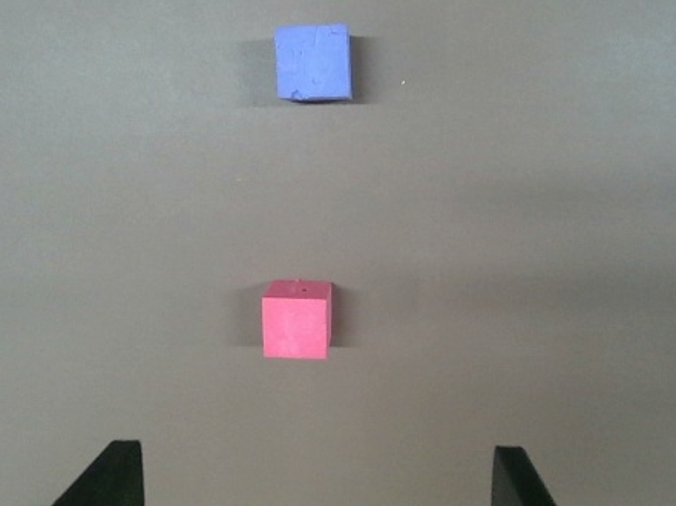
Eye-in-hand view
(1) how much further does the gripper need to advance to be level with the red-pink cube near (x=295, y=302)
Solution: 15.2 in.
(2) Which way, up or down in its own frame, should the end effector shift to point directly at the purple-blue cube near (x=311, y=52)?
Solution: Up.
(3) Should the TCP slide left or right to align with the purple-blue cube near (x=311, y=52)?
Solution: Left.
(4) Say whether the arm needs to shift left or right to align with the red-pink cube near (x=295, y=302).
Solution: Left.
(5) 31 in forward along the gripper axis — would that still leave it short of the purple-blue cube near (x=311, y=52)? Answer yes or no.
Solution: No.
